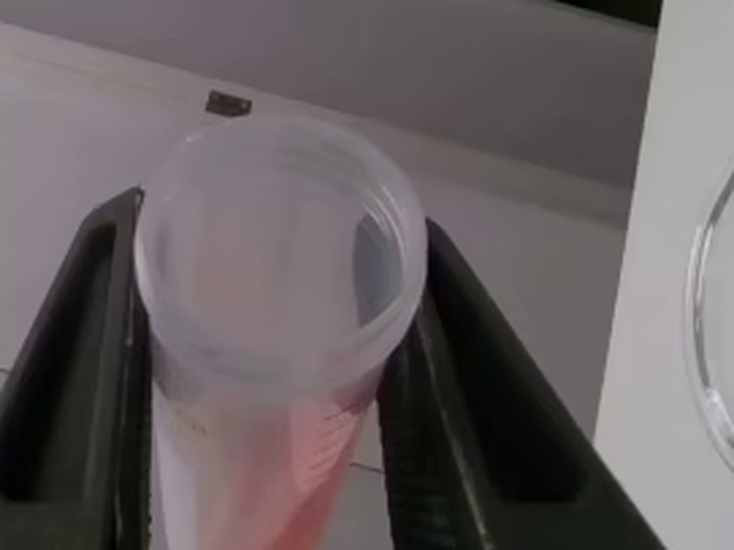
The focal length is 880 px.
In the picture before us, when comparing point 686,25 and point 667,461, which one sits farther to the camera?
point 686,25

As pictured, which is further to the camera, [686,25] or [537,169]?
[537,169]

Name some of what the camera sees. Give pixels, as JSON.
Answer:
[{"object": "tube", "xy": [264, 386]}]

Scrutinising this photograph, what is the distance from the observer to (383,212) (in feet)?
0.349

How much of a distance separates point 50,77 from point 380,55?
414 millimetres

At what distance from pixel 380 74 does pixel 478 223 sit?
26.8 centimetres

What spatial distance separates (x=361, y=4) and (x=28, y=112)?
1.378 feet

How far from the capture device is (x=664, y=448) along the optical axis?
33.4 centimetres

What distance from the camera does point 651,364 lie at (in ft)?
1.170

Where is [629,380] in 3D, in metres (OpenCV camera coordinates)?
(0.098, 0.040, 0.368)

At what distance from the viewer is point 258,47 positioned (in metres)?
1.049

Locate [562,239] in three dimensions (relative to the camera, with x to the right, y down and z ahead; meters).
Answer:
(0.185, -0.035, 0.926)

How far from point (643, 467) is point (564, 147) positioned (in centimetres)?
84.2

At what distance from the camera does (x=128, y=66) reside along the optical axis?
84.2 centimetres

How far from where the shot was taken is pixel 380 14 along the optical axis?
1050mm

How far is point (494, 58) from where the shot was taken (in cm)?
108.7

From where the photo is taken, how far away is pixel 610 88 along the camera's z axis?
1118 millimetres

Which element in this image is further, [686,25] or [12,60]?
[12,60]
